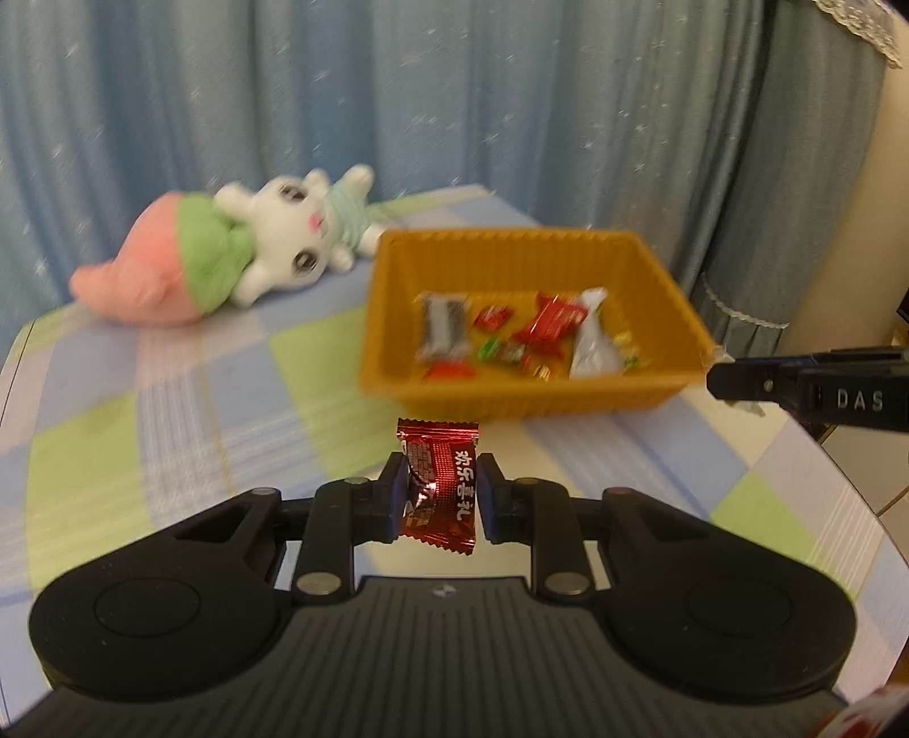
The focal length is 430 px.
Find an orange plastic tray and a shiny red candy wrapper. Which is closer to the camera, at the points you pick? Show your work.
Orange plastic tray: at (503, 267), depth: about 42.3 cm
Shiny red candy wrapper: at (440, 452), depth: about 15.8 cm
Depths: 15.8 < 42.3
Closer to the camera: shiny red candy wrapper
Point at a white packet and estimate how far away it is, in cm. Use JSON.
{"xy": [595, 357], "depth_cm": 34.5}
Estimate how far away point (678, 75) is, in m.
0.800
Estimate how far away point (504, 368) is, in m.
0.362
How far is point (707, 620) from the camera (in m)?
0.045
